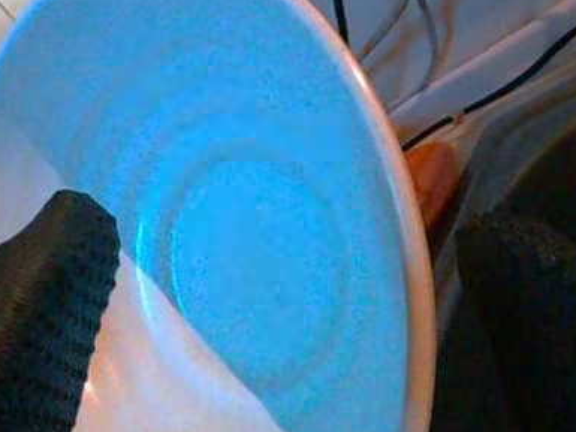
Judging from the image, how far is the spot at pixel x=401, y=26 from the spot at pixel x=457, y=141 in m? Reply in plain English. Approximately 0.119 m.
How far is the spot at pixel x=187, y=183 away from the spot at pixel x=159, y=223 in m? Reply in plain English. Just about 0.017 m.
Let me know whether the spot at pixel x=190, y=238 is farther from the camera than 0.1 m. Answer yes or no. yes
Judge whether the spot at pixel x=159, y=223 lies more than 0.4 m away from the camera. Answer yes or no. no
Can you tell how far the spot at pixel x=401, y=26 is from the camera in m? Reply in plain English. Depth: 0.524 m.
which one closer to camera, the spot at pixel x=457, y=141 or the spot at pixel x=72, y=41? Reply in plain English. The spot at pixel x=72, y=41 is in front.
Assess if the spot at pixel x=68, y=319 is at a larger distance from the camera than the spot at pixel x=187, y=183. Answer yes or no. no
